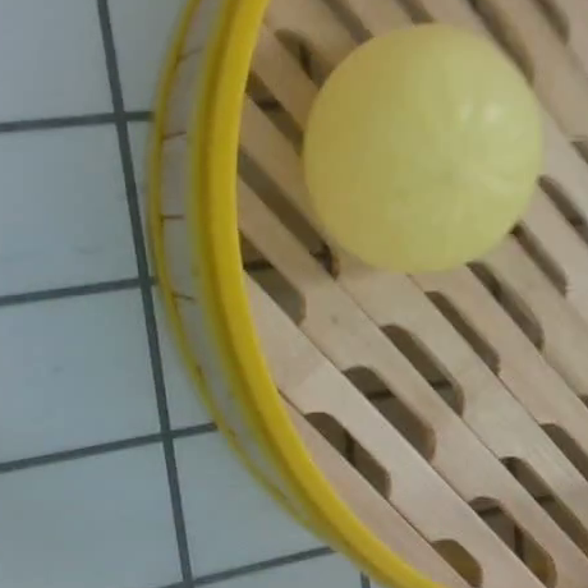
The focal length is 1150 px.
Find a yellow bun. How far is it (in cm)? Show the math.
Pixel: (426, 115)
Edges: (422, 26), (422, 271)
Span in pixels = 271 - 26 = 245 px
Physical span ≈ 5.8 cm
Distance = focal length * physical span / span in pixels = 1150 * 5.8 / 245 = 27.2 cm
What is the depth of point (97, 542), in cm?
31.3
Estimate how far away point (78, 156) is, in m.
0.301
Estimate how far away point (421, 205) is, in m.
0.275
